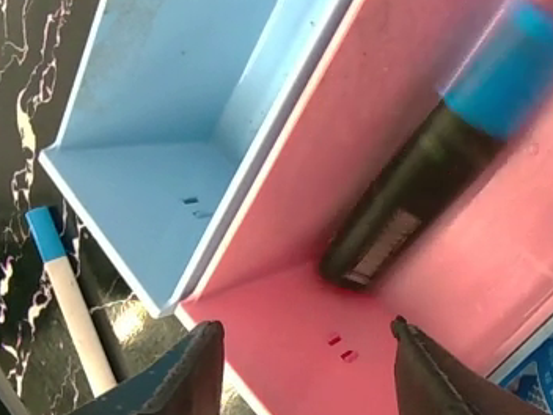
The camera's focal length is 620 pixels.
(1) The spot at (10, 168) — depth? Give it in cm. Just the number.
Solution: 37.6
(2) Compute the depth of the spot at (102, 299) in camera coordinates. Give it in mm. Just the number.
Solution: 341
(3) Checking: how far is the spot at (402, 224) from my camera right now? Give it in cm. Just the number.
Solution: 19.6
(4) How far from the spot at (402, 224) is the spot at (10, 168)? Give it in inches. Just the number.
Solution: 10.6
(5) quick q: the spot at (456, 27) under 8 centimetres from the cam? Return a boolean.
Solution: False
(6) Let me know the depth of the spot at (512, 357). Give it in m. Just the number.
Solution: 0.122
